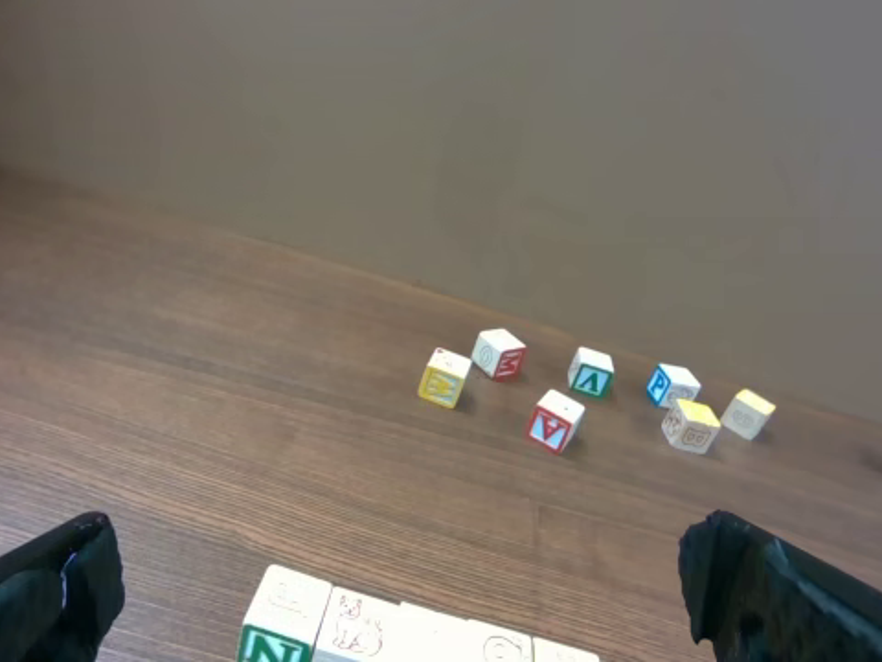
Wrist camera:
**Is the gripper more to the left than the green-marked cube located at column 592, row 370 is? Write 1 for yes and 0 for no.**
1

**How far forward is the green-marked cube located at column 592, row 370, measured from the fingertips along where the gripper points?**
37.6cm

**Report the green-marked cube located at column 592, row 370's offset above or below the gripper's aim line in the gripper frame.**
18.2cm down

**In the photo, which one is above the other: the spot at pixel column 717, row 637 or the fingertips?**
the fingertips

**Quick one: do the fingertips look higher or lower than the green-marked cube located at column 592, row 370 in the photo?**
lower

